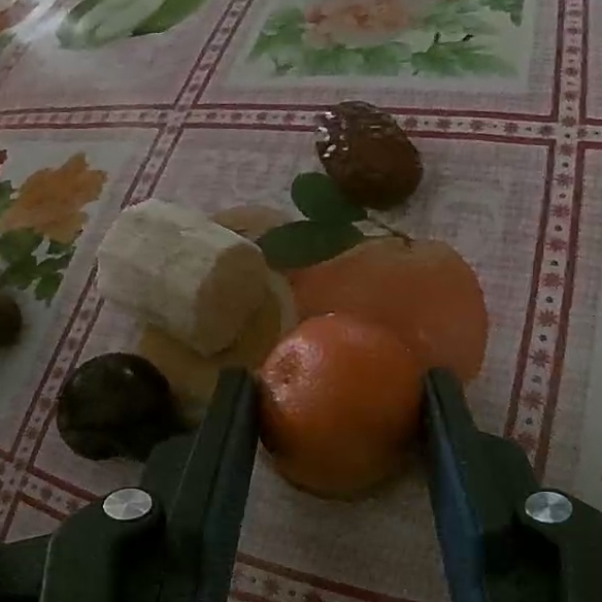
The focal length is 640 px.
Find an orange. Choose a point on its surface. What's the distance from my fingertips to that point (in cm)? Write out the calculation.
Where the fingertips would meet: pixel (334, 398), depth ≈ 12.9 cm
Orange: pixel (337, 383), depth ≈ 10.7 cm
Ahead = object depth - fingertip depth = 10.7 - 12.9 = -2.2 cm
Right of the fingertips ≈ 0.0 cm
Down from the fingertips ≈ -0.9 cm
Distance = √(ahead² + right² + down²) = √((-2.2)² + 0.0² + (-0.9)²) = 2.4 cm
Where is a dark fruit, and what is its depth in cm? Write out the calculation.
Location: (366, 152)
Edge pixels: (333, 107), (401, 203)
Size in pixels = √((401 - 333)² + (203 - 107)²) = 118 px
True size ≈ 3.0 cm
Distance from the camera = focal length × true size / size in pixels = 640 × 3.0 / 118 = 16.3 cm
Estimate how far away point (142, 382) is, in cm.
13.3
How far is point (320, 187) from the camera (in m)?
0.170
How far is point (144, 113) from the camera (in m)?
0.210
